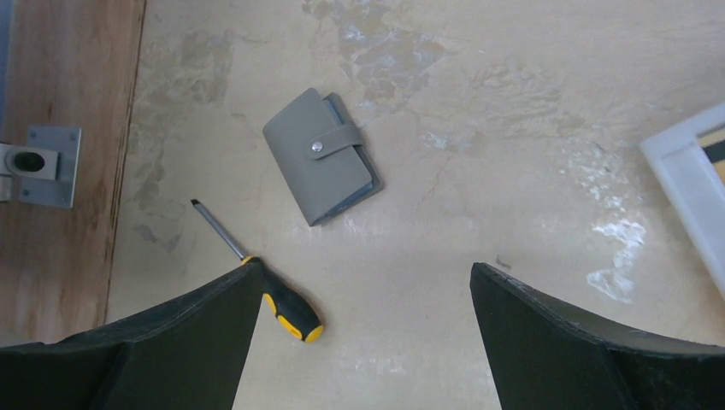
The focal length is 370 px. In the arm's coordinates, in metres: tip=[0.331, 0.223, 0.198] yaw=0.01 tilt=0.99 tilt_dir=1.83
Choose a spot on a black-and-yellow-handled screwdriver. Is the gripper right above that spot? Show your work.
Black-and-yellow-handled screwdriver: at (295, 315)
Spot straight below the gripper: (441, 266)
Error right in the picture ≈ -0.124 m
Error up in the picture ≈ -0.043 m
Picture right, in the arm's axes = (cos(yaw), sin(yaw)) = (cos(0.01), sin(0.01)) = (1.000, 0.010)
Picture up, in the arm's axes = (-sin(yaw), cos(yaw)) = (-0.010, 1.000)
Move = error right × picture right + error up × picture up = -0.124 × (1.000, 0.010) + (-0.043) × (-0.010, 1.000) = (-0.124, -0.044) m
New position = tip + move = (0.331, 0.223) + (-0.124, -0.044) = (0.207, 0.179) m
Distance to move = √((-0.124)² + (-0.044)²) = 0.132 m
Lined up (within 0.02 m)? 0.132 ≥ 0.02, so no
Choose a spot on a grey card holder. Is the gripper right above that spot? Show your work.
Grey card holder: at (313, 137)
Spot straight below the gripper: (441, 266)
Error right in the picture ≈ -0.105 m
Error up in the picture ≈ 0.114 m
Picture right, in the arm's axes = (cos(yaw), sin(yaw)) = (cos(0.01), sin(0.01)) = (1.000, 0.010)
Picture up, in the arm's axes = (-sin(yaw), cos(yaw)) = (-0.010, 1.000)
Move = error right × picture right + error up × picture up = -0.105 × (1.000, 0.010) + 0.114 × (-0.010, 1.000) = (-0.106, 0.113) m
New position = tip + move = (0.331, 0.223) + (-0.106, 0.113) = (0.225, 0.336) m
Distance to move = √((-0.106)² + 0.113²) = 0.155 m
Lined up (within 0.02 m)? 0.155 ≥ 0.02, so no
